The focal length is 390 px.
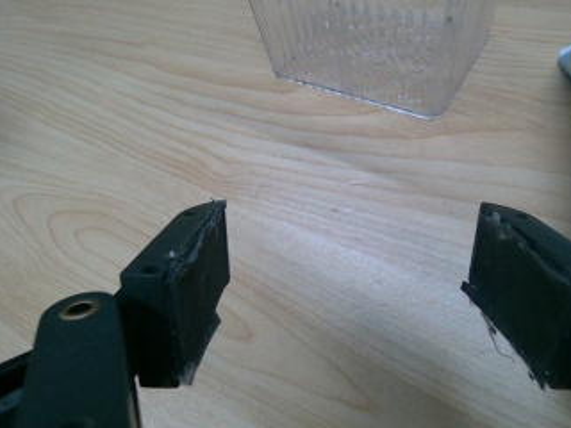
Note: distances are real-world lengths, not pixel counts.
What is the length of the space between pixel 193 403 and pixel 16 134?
20.5cm

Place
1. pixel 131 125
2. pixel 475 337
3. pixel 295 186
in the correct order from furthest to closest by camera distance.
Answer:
pixel 131 125
pixel 295 186
pixel 475 337

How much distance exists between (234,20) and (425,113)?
6.30 inches

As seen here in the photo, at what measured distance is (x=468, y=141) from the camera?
16.9 cm

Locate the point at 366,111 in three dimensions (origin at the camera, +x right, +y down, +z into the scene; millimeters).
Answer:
(41, -52, 193)

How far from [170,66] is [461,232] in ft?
0.668

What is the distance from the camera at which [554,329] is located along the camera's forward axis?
0.067 metres

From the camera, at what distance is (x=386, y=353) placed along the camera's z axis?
129 millimetres

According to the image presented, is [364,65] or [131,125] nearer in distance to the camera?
[364,65]

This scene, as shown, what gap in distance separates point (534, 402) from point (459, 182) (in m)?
0.085

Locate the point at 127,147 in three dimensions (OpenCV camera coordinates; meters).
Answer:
(-0.085, -0.036, 0.218)

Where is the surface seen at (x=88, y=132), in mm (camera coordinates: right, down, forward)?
(-113, -47, 232)

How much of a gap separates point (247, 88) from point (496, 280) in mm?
178

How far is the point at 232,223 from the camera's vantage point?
0.173 m

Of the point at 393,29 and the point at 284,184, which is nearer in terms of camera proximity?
the point at 393,29

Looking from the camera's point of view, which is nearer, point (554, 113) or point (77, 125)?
point (554, 113)

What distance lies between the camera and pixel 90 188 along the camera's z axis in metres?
0.206

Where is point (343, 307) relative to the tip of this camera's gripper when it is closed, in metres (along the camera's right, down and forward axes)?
(0.003, 0.028, 0.029)

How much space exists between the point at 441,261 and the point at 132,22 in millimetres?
282

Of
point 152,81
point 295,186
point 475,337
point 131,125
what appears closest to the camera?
point 475,337

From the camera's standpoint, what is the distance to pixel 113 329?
0.204ft

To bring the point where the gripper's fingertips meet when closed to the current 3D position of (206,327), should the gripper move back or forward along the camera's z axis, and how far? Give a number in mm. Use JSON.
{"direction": "back", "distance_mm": 25}

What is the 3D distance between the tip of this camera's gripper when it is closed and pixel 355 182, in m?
0.063

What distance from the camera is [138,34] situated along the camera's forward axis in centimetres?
28.4

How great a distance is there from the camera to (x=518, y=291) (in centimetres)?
7.8

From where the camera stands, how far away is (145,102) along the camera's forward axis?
237mm

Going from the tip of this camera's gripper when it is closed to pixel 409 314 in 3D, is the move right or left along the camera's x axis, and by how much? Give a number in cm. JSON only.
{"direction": "right", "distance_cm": 2.5}
